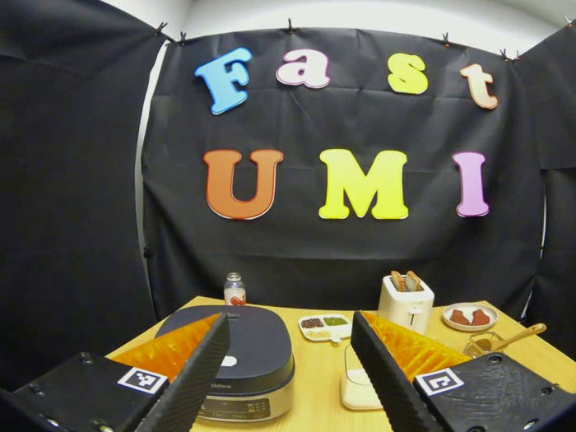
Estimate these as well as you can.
**In terms of distance from the camera, by what margin does the point at (413, 30) exceed the closed rice cooker at (238, 362)?
A: 58 cm
B: 96 cm**
A

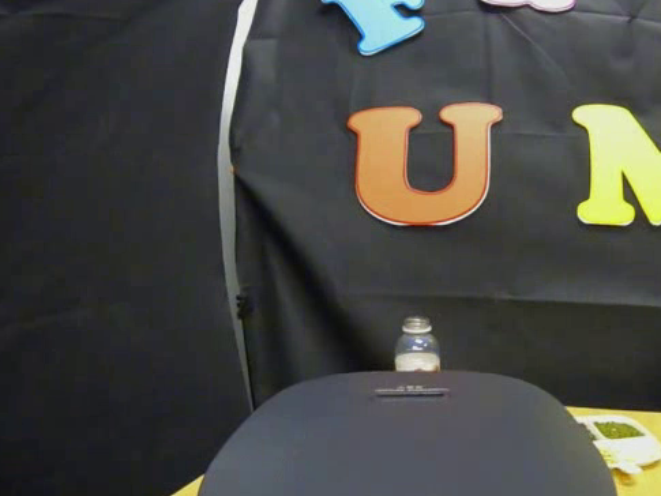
**In terms of distance from the camera, by what margin does the bottle at (417, 345) exceed the rice cooker at (408, 491)?
A: 25 cm
B: 40 cm**
B

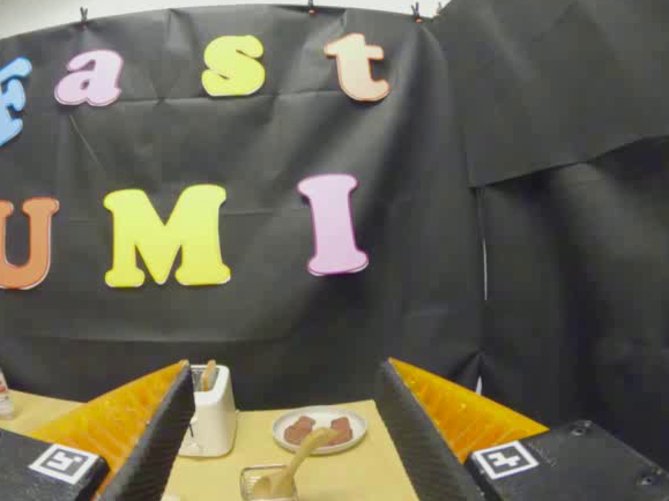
**In terms of distance from the camera, by what margin does the point at (403, 39) exceed the point at (277, 408)?
A: 35 cm
B: 23 cm
C: 53 cm
D: 15 cm**
D

